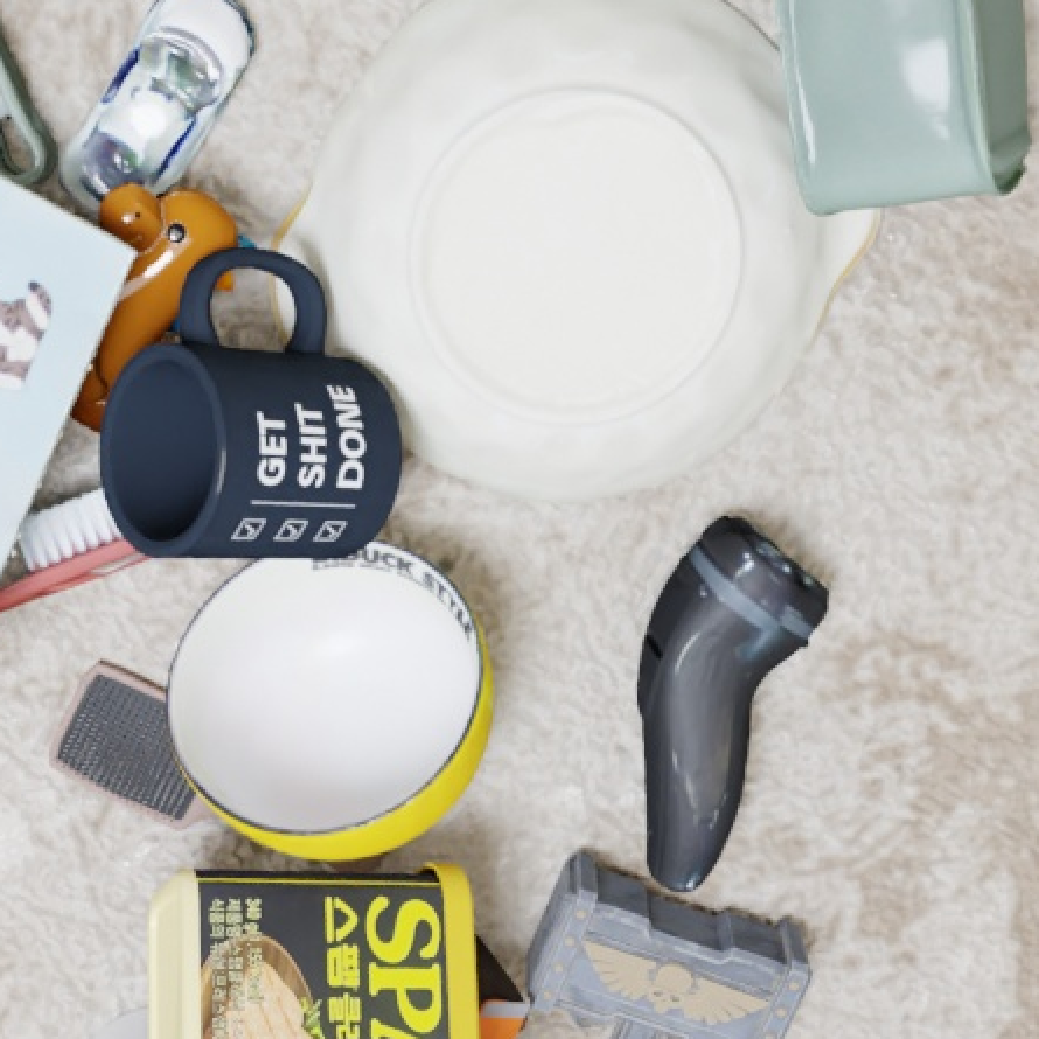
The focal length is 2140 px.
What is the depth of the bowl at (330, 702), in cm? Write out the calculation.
Opposite edges: (167, 702), (494, 702)
Real size across the line of sight ≈ 11.9 cm
Size in pixels = 494 − 167 = 327 px
Distance = focal length × real size / size in pixels = 2140 × 11.9 / 327 = 77.9 cm
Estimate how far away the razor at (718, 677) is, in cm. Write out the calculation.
Opposite edges: (787, 555), (649, 874)
Real size across the line of sight ≈ 12.8 cm
Size in pixels = √((787 − 649)² + (874 − 555)²) = 348 px
Distance = focal length × real size / size in pixels = 2140 × 12.8 / 348 = 78.7 cm
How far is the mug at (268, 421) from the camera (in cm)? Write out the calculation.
Opposite edges: (251, 246), (251, 559)
Real size across the line of sight ≈ 10.7 cm
Size in pixels = 559 − 246 = 313 px
Distance = focal length × real size / size in pixels = 2140 × 10.7 / 313 = 73.2 cm
